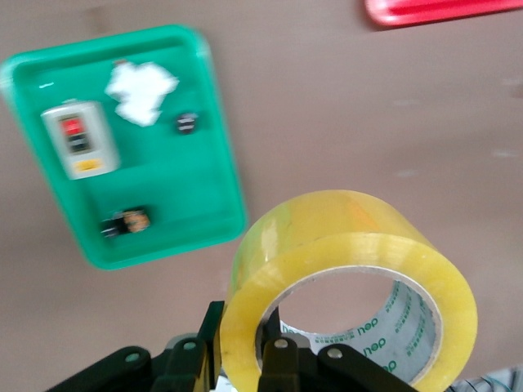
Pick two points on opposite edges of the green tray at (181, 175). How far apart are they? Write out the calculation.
Real size ≈ 33.4 cm
Edges: (98, 39), (148, 260)
Size in pixels = √((148 − 98)² + (260 − 39)²) = 227 px
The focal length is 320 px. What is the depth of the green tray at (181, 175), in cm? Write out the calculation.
Depth = focal length × real size ÷ size in pixels = 320 × 33.4 ÷ 227 = 47.1 cm
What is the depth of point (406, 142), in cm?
55.5
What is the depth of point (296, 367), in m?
0.101
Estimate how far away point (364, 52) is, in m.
0.487
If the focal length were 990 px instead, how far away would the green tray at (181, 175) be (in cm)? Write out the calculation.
Depth = focal length × real size ÷ size in pixels = 990 × 33.4 ÷ 227 = 145.7 cm
